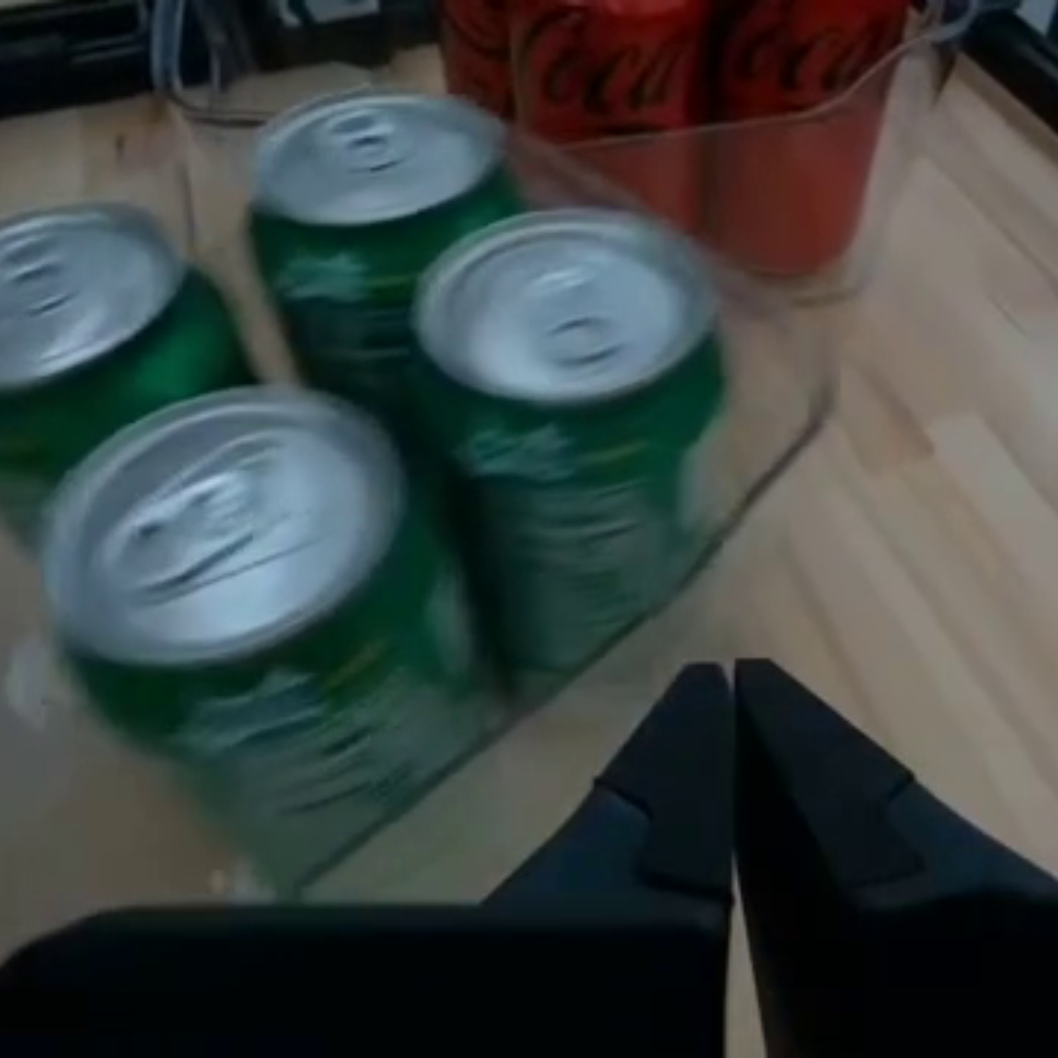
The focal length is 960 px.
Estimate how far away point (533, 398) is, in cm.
16.8
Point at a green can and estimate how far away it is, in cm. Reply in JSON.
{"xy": [66, 324], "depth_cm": 17.6}
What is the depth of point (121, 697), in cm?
14.7
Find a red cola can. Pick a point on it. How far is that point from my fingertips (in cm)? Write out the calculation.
Where the fingertips would meet: at (708, 696), depth ≈ 10.9 cm
Red cola can: at (609, 54), depth ≈ 27.4 cm
Forward = object depth − fingertip depth = 27.4 − 10.9 = 16.5 cm
Right of the fingertips ≈ -1.2 cm
Down from the fingertips ≈ -15.6 cm
Distance = √(forward² + right² + down²) = √(16.5² + (-1.2)² + (-15.6)²) = 22.7 cm
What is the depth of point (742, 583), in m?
0.294
